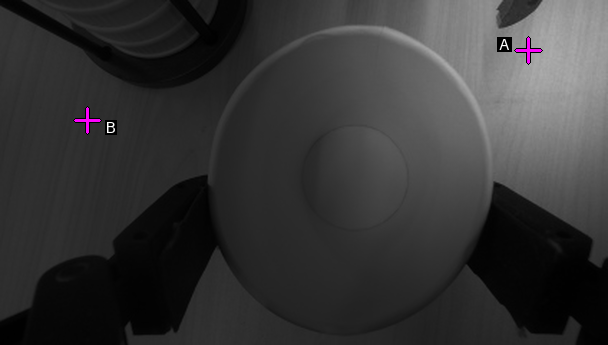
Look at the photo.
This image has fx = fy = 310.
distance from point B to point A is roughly 26.5 cm
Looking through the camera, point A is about 17.3 cm away.
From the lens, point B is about 19.3 cm away.
